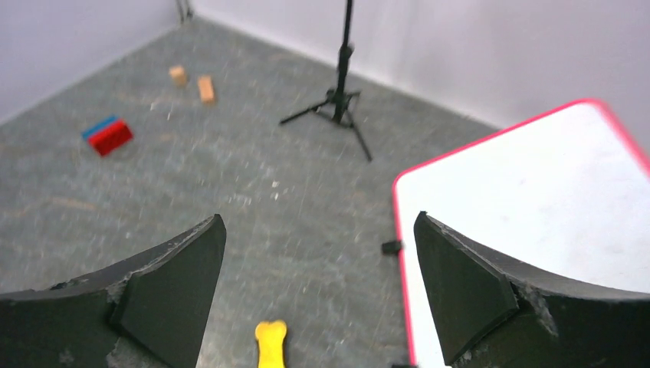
Operator: Could you tell me how far apart pixel 592,185 and pixel 371,244 really are?
[A] 131.3 cm [B] 27.0 cm [C] 77.5 cm [D] 45.8 cm
Robot: B
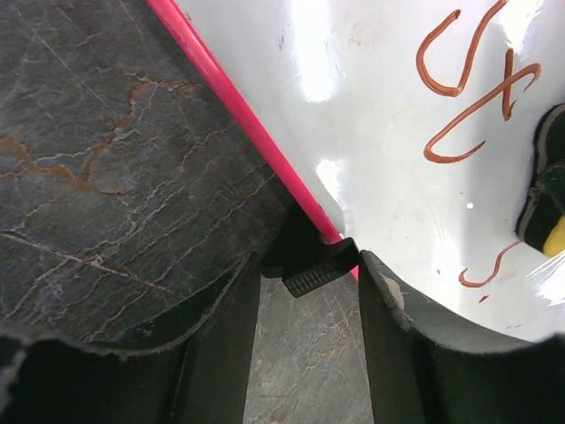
Operator: Could you tell me how far apart pixel 47,87 and pixel 329,299 really are?
[A] 14.6 cm [B] 31.3 cm
Robot: A
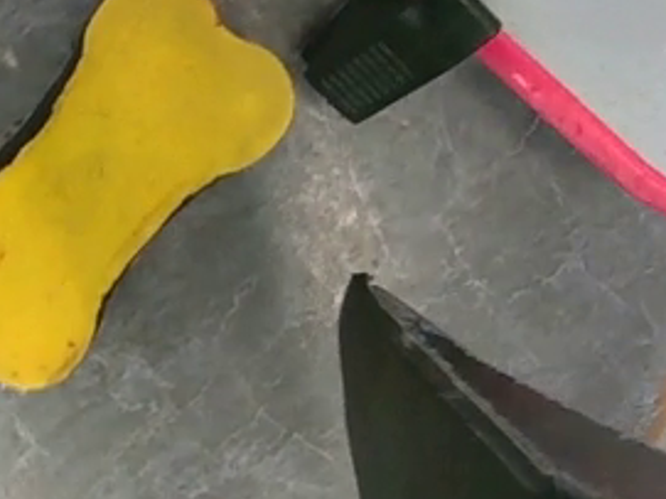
Operator: Could you tell me how far apart pixel 74,55 and pixel 77,396 really are?
[A] 6.4 cm [B] 2.5 cm [C] 10.1 cm [D] 4.0 cm
Robot: A
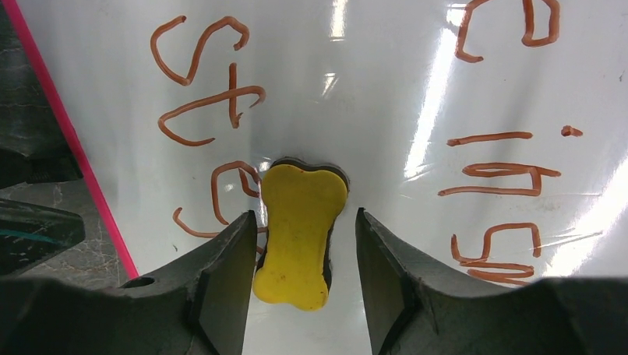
Operator: Could you tell me how far apart pixel 513,295 and pixel 153,72 really are?
[A] 16.0 cm [B] 9.8 cm
Robot: A
